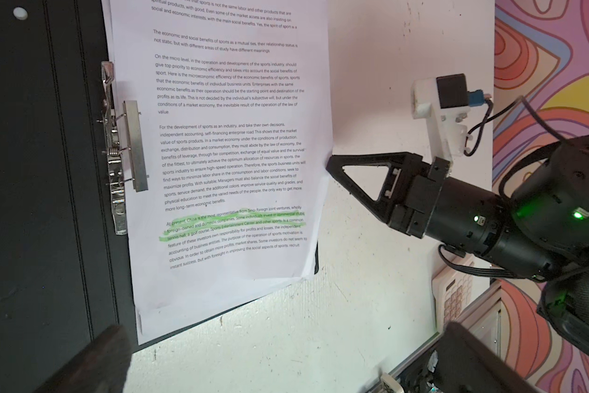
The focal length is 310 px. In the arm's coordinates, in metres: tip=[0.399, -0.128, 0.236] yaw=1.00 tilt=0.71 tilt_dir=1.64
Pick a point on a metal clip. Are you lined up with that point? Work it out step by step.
Metal clip: at (122, 144)
Where the gripper would land, going straight down: (133, 217)
Gap right in the picture ≈ -0.007 m
Gap up in the picture ≈ 0.059 m
Picture right, in the arm's axes = (cos(yaw), sin(yaw)) = (cos(1.00), sin(1.00)) = (0.540, 0.841)
Picture up, in the arm's axes = (-sin(yaw), cos(yaw)) = (-0.841, 0.540)
Move = gap right * picture right + gap up * picture up = -0.007 * (0.540, 0.841) + 0.059 * (-0.841, 0.540) = (-0.053, 0.026) m
Target = tip + move = (0.399, -0.128) + (-0.053, 0.026) = (0.346, -0.102) m
Distance to move = sqrt((-0.053)^2 + 0.026^2) = 0.059 m
Lined up (within 0.02 m)? 0.059 >= 0.02, so no
